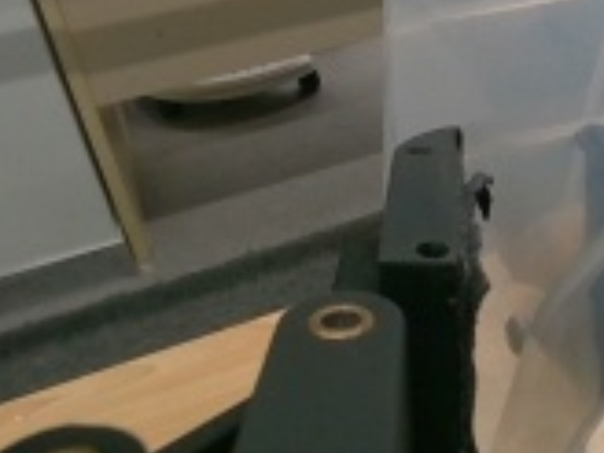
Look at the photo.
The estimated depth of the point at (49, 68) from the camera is 1.3 m.
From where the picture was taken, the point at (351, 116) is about 1.9 m away.
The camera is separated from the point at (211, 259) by 1.5 m.
